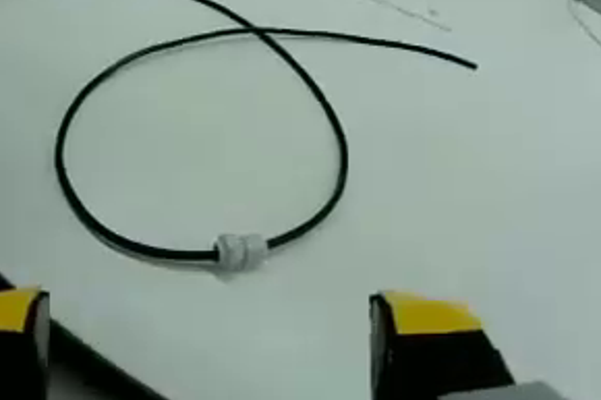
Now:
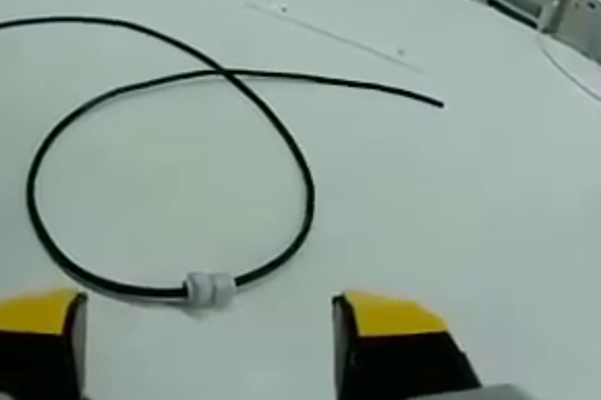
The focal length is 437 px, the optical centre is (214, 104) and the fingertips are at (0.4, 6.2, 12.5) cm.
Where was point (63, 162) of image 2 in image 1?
[92, 123]
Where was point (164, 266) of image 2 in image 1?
[195, 228]
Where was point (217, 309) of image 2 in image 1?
[248, 272]
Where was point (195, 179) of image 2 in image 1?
[227, 138]
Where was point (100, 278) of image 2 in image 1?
[130, 241]
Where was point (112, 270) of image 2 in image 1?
[142, 232]
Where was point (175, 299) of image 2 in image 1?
[206, 262]
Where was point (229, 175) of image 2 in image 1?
[261, 134]
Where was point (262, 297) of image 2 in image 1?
[293, 260]
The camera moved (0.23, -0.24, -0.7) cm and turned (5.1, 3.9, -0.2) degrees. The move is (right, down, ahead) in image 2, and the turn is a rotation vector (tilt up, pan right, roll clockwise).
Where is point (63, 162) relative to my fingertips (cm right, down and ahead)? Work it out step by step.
Same point in image 1: (92, 123)
Lens distortion: small
Corrected for the turn = (92, 123) rotated by (-5.1, -3.9, 0.2) degrees = (58, 163)
Parallax in x = 58 - 63 = -5 px, too small to triangulate
Estimated depth: about 34.9 cm
Right of the camera: about -12.7 cm
Down from the camera: about 4.9 cm
Offset = (right, down, depth) - fingertips = (-12.7, 4.9, 34.9) - (0.4, 6.2, 12.5) = (-13.1, -1.3, 22.4) cm
Between the fingers? no
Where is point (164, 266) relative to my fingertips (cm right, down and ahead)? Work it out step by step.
Same point in image 1: (195, 228)
Lens distortion: small
Corrected for the turn = (195, 228) rotated by (-5.1, -3.9, 0.2) degrees = (163, 272)
Parallax in y = 272 - 266 = 6 px, too small to triangulate
Estimated depth: about 28.5 cm
Right of the camera: about -3.4 cm
Down from the camera: about 11.1 cm
Offset = (right, down, depth) - fingertips = (-3.4, 11.1, 28.5) - (0.4, 6.2, 12.5) = (-3.8, 4.9, 16.0) cm
Between the fingers? no
